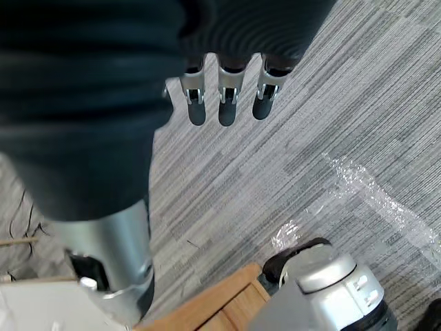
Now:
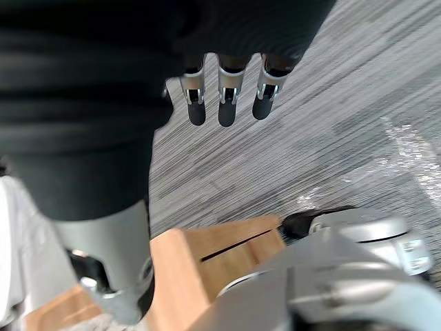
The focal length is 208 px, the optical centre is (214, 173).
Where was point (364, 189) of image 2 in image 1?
[325, 219]
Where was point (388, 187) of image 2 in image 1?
[345, 213]
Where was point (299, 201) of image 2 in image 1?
[272, 243]
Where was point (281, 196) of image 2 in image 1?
[256, 241]
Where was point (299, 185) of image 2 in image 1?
[269, 226]
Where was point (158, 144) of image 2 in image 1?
hidden
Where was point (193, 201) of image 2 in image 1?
[174, 264]
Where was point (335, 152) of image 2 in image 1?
[291, 190]
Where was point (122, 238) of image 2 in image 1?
on the gripper
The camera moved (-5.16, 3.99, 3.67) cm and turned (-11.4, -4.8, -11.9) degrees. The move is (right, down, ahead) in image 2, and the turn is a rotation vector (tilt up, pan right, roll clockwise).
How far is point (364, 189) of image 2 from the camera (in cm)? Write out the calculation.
Match in image 1: (325, 219)
Lens distortion: small
With the camera's turn undone = (325, 219) rotated by (11.4, 4.8, 11.9) degrees = (336, 202)
Shift in x = 336 − 364 = -28 px
Pixels from centre = 336 − 214 = 122 px
Depth = (focal length × move right − pixels from centre × move ahead) ÷ shift = (208 × (-5.16) − 122 × 3.67) ÷ (-28) = (-1073.28 − 447.74) ÷ (-28) = -1521.02 ÷ (-28) = 54.3 cm
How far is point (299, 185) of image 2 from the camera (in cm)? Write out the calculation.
Match in image 1: (269, 226)
Lens distortion: small
With the camera's turn undone = (269, 226) rotated by (11.4, 4.8, 11.9) degrees = (278, 196)
Shift in x = 278 − 299 = -21 px
Pixels from centre = 278 − 214 = 64 px
Depth = (focal length × move right − pixels from centre × move ahead) ÷ shift = (208 × (-5.16) − 64 × 3.67) ÷ (-21) = (-1073.28 − 234.88) ÷ (-21) = -1308.16 ÷ (-21) = 62.3 cm
